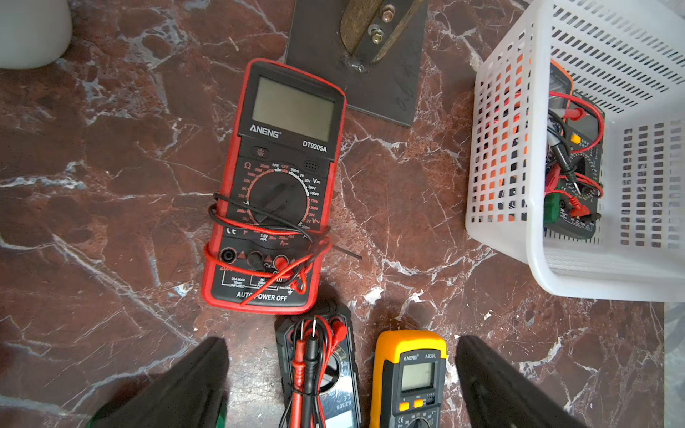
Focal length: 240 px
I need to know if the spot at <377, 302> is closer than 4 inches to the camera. No.
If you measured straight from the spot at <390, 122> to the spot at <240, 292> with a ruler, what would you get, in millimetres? 210 millimetres.
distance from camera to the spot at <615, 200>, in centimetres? 35.9 centimetres.
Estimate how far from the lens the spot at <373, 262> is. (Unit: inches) 9.8 inches.
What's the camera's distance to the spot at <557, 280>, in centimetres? 18.0 centimetres.
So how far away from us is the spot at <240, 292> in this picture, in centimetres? 17.6 centimetres.
